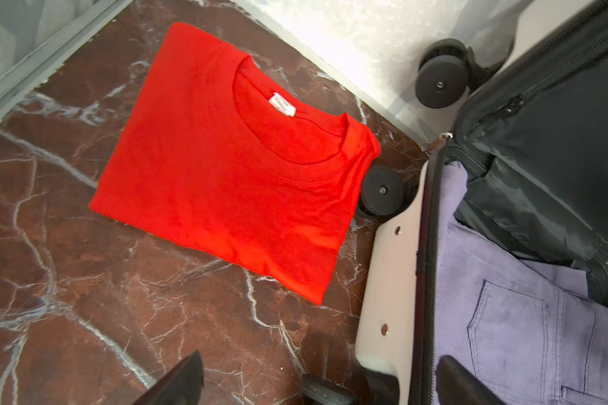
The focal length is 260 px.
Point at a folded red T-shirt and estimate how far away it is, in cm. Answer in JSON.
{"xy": [231, 169], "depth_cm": 26.2}
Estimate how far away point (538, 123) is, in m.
0.27
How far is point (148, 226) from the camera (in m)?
0.23
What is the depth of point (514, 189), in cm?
31.8
